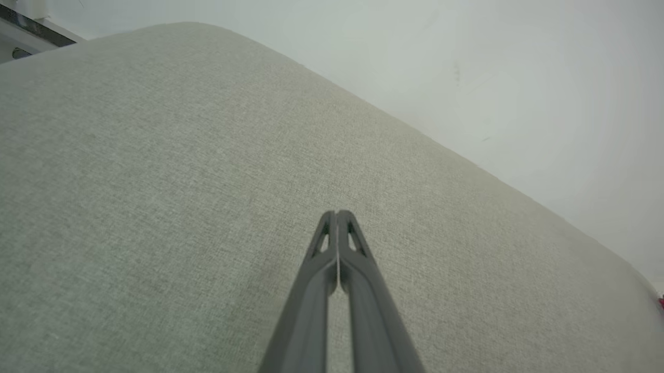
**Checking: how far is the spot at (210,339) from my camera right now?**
roughly 117 mm

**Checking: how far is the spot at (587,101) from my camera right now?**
roughly 497 mm

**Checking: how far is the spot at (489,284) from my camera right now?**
roughly 212 mm

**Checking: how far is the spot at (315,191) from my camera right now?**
roughly 197 mm

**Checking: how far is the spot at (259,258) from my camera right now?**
roughly 148 mm

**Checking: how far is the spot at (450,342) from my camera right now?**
roughly 165 mm

